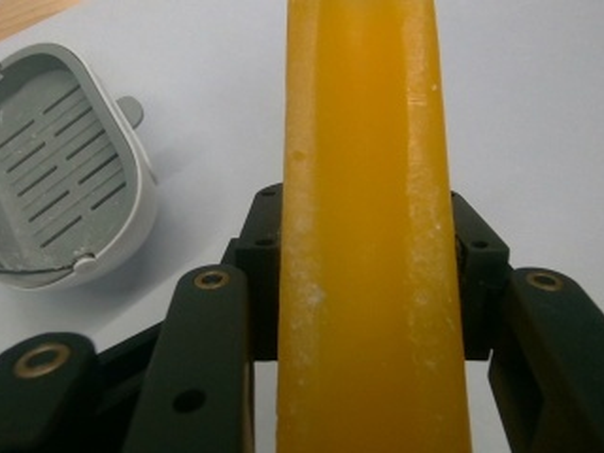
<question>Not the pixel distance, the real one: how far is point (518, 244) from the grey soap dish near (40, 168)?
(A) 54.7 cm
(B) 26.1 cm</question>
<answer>B</answer>
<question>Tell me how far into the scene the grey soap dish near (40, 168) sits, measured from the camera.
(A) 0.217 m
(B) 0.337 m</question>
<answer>A</answer>
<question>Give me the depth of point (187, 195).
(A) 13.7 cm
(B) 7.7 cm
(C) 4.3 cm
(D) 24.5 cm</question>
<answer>D</answer>
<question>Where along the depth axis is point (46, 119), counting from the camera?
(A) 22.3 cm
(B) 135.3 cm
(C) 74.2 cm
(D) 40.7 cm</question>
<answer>A</answer>
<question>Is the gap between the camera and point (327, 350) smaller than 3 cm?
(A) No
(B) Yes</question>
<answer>A</answer>
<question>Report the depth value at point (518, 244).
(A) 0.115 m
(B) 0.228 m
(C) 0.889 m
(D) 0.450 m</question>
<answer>B</answer>
